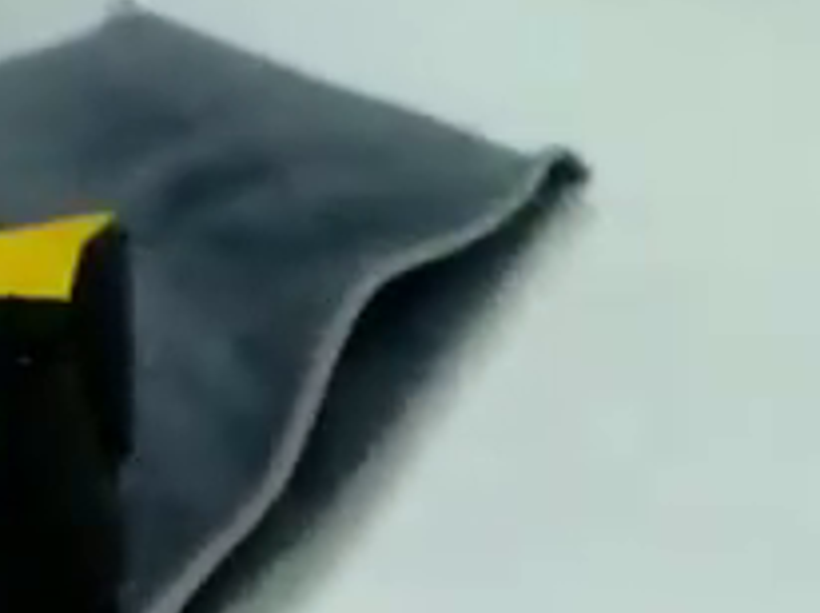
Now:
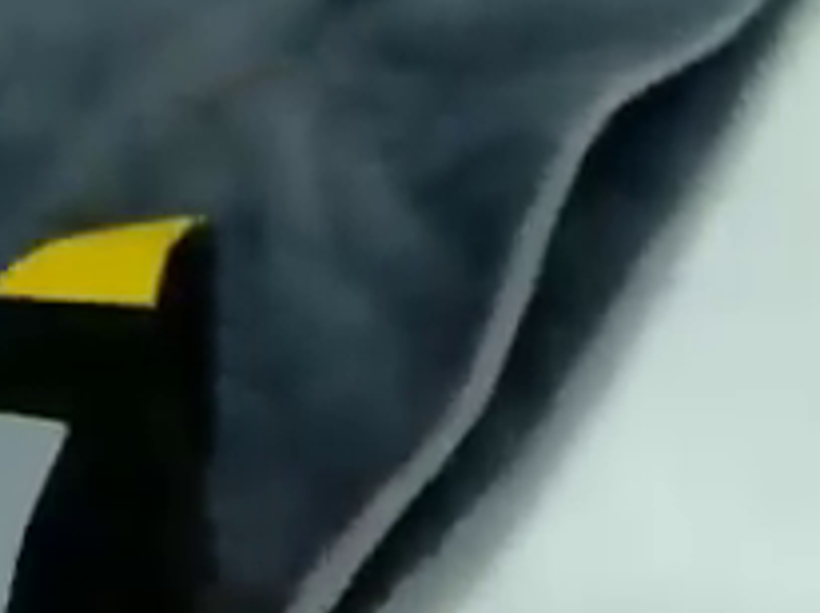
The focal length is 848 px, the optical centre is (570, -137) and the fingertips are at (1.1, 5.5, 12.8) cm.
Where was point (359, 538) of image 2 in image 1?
[190, 577]
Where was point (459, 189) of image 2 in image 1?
[266, 340]
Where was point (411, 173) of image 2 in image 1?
[232, 327]
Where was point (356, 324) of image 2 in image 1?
[186, 427]
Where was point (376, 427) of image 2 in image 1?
[199, 502]
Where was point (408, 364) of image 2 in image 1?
[224, 459]
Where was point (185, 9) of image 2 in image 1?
[56, 198]
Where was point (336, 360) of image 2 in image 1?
[172, 454]
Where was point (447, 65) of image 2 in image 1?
[261, 249]
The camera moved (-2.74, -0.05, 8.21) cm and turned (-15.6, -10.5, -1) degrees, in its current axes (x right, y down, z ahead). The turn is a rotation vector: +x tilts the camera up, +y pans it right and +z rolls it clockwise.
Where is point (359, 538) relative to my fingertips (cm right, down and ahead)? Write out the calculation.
Match in image 1: (190, 577)
Lens distortion: too large to triangulate
Depth by eye ≈ 12.8 cm
Right of the camera ≈ -4.3 cm
Down from the camera ≈ 13.8 cm
Offset = (right, down, depth) − fingertips = (-4.3, 13.8, 12.8) − (1.1, 5.5, 12.8) = (-5.4, 8.3, 0.0) cm
Between the fingers? no
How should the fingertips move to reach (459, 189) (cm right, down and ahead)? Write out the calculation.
Match in image 1: (266, 340)
Lens distortion: too large to triangulate
Depth by eye ≈ 22.1 cm
Right of the camera ≈ -3.1 cm
Down from the camera ≈ 9.0 cm
Offset = (right, down, depth) − fingertips = (-3.1, 9.0, 22.1) − (1.1, 5.5, 12.8) = (-4.2, 3.5, 9.3) cm
Between the fingers? no
